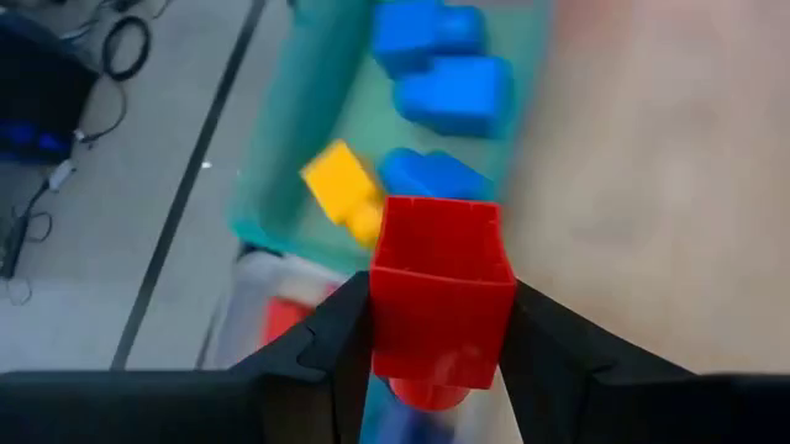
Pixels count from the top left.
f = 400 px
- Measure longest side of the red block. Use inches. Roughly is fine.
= 2
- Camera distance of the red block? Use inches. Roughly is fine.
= 3
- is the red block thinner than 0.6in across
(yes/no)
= no
